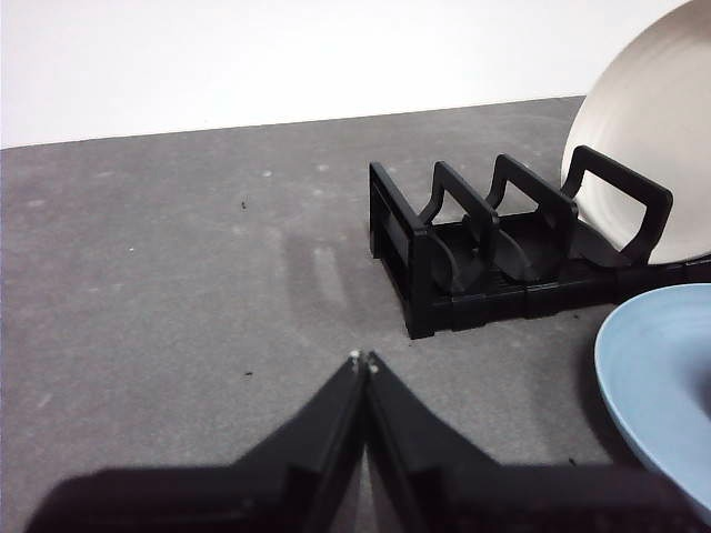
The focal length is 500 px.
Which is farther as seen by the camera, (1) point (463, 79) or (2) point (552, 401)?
(1) point (463, 79)

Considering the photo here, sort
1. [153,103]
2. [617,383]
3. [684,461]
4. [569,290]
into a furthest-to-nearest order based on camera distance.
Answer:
1. [153,103]
2. [569,290]
3. [617,383]
4. [684,461]

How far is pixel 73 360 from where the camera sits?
31.3cm

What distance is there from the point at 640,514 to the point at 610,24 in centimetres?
89.0

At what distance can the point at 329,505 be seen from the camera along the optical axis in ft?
0.269

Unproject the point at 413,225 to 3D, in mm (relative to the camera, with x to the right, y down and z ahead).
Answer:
(29, -24, 292)

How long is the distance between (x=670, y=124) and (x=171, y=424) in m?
0.405

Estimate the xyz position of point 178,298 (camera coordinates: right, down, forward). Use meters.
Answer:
(-0.135, 0.023, 0.368)

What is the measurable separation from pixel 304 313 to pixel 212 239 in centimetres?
14.3

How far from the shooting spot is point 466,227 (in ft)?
1.355

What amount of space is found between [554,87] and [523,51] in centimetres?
8.6

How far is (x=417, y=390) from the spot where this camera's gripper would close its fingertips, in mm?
163

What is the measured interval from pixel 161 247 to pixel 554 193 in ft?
1.036

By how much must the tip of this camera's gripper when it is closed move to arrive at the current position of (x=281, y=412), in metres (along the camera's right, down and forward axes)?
(-0.045, 0.052, 0.142)

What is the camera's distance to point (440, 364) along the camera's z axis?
304 millimetres

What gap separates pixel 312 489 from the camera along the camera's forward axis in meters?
0.069

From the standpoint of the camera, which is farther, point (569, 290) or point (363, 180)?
point (363, 180)

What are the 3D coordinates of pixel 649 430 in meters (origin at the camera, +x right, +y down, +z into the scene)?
(0.145, 0.083, 0.257)

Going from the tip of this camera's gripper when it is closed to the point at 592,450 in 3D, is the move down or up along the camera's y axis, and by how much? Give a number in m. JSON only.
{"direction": "down", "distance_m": 0.064}

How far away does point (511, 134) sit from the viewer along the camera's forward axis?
673 millimetres

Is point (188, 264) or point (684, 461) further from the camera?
point (188, 264)

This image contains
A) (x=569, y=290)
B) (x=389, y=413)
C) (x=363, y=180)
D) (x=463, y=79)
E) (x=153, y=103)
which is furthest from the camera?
(x=463, y=79)

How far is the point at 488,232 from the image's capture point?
1.016 ft

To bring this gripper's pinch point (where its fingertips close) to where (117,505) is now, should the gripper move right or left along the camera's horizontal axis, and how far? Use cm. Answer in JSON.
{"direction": "left", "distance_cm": 2.5}

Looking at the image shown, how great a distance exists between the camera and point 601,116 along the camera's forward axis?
42.3 centimetres

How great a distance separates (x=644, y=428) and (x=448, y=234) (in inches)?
8.03

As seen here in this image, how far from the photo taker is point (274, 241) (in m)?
0.438
